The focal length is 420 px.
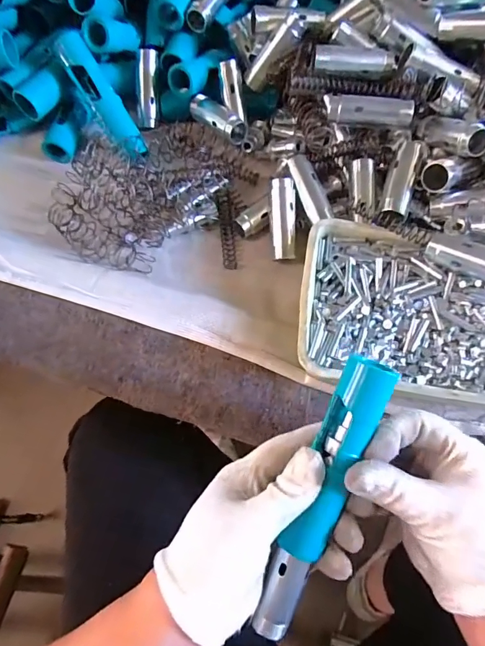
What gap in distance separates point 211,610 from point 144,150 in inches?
14.47

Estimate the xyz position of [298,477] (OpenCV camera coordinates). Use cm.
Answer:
(3.0, 8.4, 22.7)

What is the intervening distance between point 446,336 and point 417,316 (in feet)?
0.085

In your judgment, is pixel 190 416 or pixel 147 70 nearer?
pixel 190 416

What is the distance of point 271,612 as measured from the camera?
25.1 cm

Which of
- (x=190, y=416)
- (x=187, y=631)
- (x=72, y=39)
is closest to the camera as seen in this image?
(x=187, y=631)

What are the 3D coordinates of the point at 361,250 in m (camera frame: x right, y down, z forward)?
(0.098, -0.059, 0.345)

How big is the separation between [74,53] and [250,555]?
434 millimetres

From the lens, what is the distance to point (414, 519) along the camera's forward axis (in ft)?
0.729

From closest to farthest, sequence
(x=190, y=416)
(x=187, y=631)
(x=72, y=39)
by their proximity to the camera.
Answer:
(x=187, y=631) < (x=190, y=416) < (x=72, y=39)

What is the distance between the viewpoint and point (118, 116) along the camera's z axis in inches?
15.56

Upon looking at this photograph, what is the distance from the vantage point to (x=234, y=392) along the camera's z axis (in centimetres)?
33.2

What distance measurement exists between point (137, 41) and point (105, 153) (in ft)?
0.428

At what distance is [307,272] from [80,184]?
0.745ft

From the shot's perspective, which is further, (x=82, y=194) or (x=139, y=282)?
(x=82, y=194)

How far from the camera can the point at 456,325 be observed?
320 millimetres

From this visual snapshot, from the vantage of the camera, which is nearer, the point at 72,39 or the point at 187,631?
the point at 187,631

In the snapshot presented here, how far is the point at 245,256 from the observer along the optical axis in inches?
14.91

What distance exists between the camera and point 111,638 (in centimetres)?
23.0

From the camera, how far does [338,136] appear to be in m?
0.384

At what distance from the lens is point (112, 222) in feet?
1.223

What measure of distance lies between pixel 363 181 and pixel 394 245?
0.066 m

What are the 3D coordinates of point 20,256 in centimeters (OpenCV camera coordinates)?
(-18.6, -5.6, 35.2)
